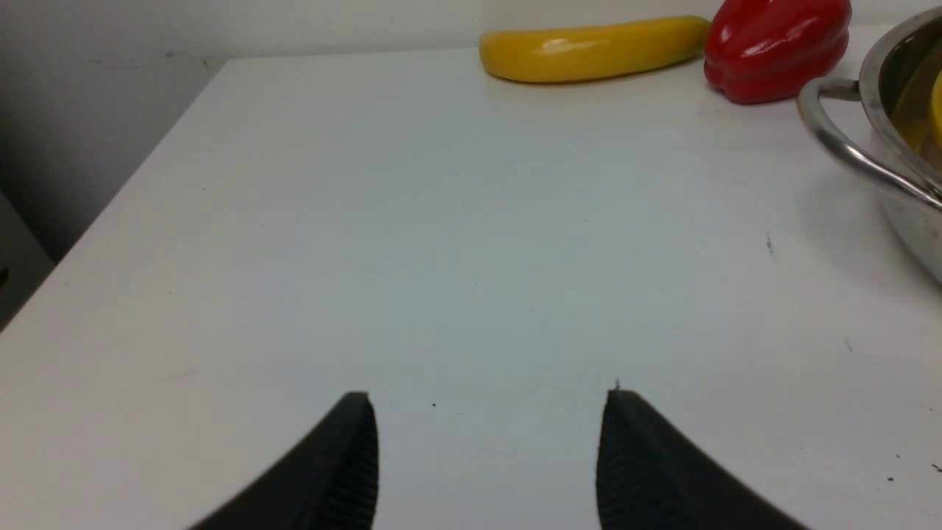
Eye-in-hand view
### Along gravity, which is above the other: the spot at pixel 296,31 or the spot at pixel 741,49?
spot at pixel 741,49

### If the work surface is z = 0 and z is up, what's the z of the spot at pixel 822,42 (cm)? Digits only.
4.2

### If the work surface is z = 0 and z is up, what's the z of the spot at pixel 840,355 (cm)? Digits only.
0.0

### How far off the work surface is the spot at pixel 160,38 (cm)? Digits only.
1.5

